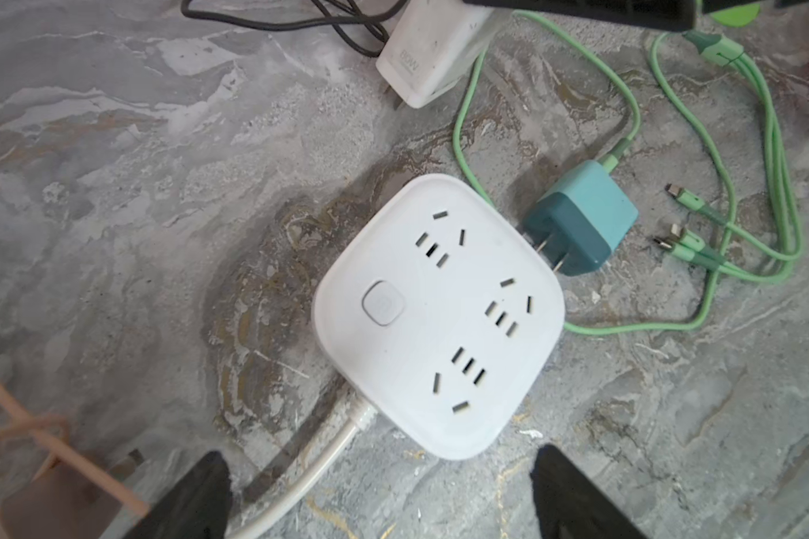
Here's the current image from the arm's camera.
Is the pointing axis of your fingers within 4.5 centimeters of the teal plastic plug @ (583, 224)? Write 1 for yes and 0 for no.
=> 0
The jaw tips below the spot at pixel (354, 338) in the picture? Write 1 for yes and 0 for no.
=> 1
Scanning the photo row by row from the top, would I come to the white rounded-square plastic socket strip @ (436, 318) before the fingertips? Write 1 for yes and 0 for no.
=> 1
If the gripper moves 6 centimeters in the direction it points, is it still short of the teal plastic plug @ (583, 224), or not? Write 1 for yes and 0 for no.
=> 1
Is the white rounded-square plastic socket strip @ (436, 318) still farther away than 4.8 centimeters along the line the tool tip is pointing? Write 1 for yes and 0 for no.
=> 1
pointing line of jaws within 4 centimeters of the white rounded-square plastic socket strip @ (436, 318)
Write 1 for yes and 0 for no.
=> 1
